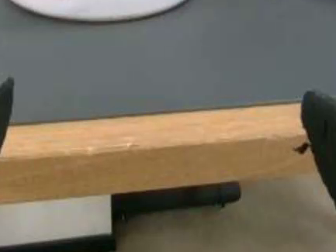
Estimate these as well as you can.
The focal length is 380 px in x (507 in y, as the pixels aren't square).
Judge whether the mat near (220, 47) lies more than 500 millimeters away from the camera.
no

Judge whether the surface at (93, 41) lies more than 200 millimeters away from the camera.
yes

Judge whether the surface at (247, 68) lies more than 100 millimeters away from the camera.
yes

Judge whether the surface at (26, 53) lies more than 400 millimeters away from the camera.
no

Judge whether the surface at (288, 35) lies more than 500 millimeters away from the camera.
no

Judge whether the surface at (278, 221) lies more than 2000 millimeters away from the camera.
no

